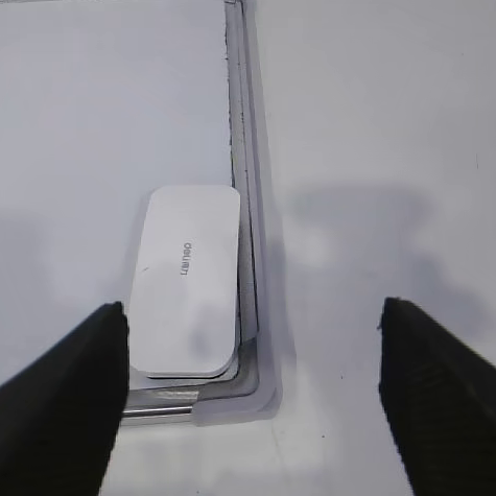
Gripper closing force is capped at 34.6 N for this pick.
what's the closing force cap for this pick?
The cap is 34.6 N.

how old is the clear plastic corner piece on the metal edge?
Can't tell its age from a photo.

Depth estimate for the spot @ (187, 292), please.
Close to 0.302 m.

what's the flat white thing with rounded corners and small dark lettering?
It's a smooth white rectangular block or case with a small printed logo, but I can't tell exactly what it's for.

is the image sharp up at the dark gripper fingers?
No, the dark fingers at the bottom corners look soft and blurry.

